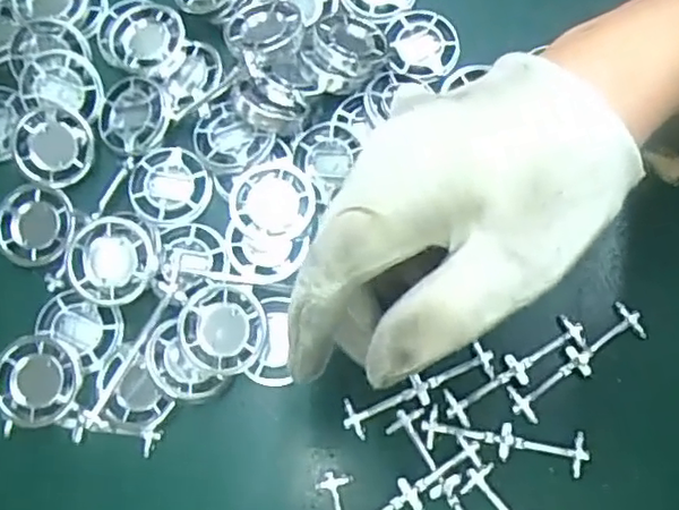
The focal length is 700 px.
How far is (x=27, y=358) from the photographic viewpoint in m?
0.306

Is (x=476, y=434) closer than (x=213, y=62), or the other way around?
(x=476, y=434)

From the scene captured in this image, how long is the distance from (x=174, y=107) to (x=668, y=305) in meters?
0.252

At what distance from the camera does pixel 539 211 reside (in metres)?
0.217

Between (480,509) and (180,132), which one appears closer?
(480,509)

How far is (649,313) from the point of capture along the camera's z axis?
31.9cm

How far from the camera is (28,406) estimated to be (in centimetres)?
30.3

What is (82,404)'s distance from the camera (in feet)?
1.009

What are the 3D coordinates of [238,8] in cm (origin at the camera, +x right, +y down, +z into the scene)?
(-5.1, -12.4, 35.3)

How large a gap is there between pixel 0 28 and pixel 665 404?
0.373m

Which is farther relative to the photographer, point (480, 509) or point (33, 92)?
point (33, 92)

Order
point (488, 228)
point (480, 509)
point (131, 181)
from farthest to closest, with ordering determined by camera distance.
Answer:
point (131, 181) → point (480, 509) → point (488, 228)

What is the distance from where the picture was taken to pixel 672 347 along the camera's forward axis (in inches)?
12.42

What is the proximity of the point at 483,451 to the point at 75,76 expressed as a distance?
0.852ft

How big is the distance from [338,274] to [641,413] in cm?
17.2

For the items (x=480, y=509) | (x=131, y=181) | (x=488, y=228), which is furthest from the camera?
(x=131, y=181)

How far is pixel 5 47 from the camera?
1.158 feet

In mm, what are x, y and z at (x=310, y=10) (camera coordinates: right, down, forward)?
(-15, -125, 358)

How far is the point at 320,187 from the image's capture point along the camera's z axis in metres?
0.329

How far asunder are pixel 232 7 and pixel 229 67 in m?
0.031

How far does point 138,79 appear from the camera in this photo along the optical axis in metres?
0.341

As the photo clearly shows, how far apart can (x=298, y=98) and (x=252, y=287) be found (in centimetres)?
9.4

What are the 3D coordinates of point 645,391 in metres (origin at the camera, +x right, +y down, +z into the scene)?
(0.137, 0.061, 0.312)
